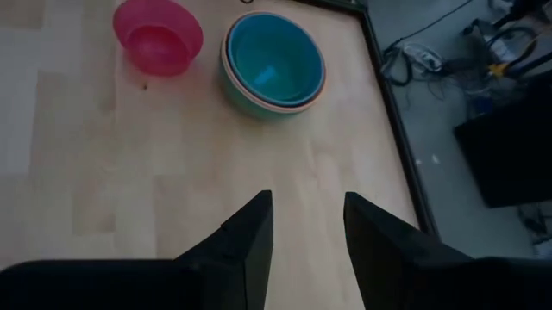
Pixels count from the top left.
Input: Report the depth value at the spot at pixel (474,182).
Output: about 193 cm
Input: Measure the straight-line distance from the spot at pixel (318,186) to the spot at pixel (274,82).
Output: about 19 cm
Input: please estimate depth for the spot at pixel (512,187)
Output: about 173 cm
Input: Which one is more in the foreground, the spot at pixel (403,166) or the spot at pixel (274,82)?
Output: the spot at pixel (274,82)
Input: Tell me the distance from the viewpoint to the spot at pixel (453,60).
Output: about 228 cm
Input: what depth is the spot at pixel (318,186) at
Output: about 48 cm
